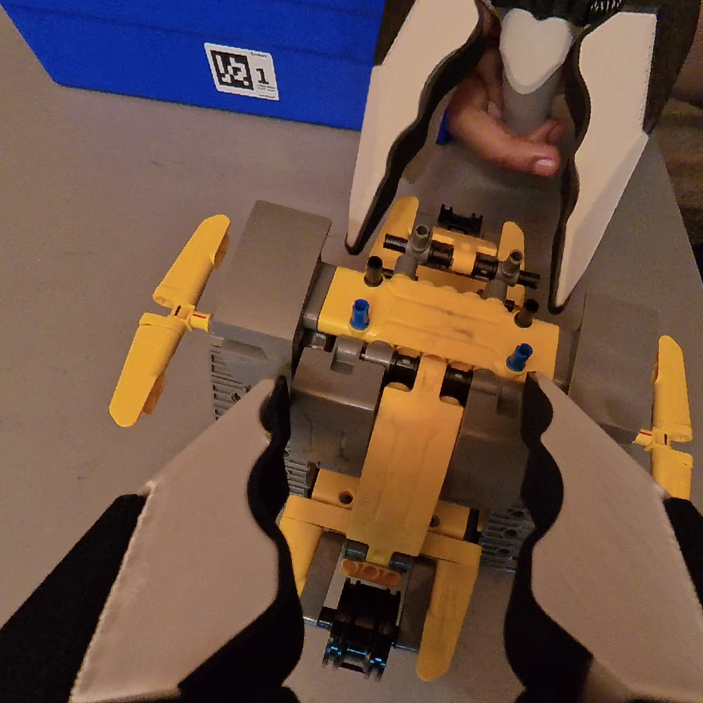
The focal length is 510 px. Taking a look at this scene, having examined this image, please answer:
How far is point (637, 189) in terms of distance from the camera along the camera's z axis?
355mm

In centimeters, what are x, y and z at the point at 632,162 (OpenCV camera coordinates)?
(9.9, -6.3, 17.8)

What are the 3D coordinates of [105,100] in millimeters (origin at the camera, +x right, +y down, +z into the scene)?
(-158, -159, 395)

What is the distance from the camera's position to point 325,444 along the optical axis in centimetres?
15.8

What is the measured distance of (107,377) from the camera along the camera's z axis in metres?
0.286

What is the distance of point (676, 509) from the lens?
7.8cm

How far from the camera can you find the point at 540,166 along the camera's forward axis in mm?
246

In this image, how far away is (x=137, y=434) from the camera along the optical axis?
26.9 cm

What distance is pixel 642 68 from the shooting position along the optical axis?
7.06 inches

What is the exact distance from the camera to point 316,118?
0.378m

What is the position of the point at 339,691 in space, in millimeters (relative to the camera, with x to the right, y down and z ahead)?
(-4, 150, 202)

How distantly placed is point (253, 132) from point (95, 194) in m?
0.108

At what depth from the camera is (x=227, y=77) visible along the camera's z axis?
14.40 inches
